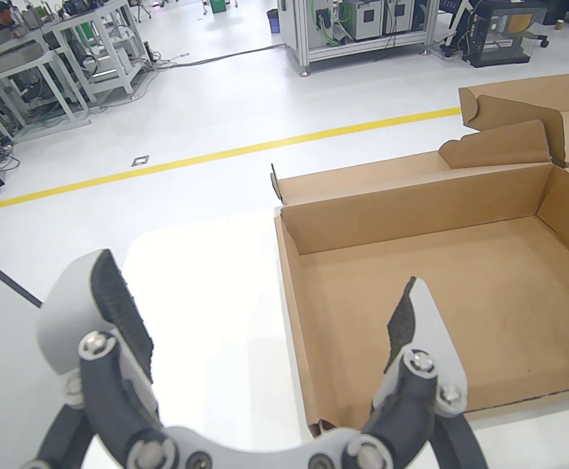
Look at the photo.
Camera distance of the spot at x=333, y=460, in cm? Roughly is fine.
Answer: 6 cm
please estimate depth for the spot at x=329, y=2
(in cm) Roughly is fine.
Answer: 257 cm
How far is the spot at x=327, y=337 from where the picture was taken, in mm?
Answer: 280 mm
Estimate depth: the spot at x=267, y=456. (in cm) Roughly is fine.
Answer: 6 cm
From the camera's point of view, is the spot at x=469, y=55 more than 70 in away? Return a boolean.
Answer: true
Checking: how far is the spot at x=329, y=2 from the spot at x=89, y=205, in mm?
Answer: 2534 mm
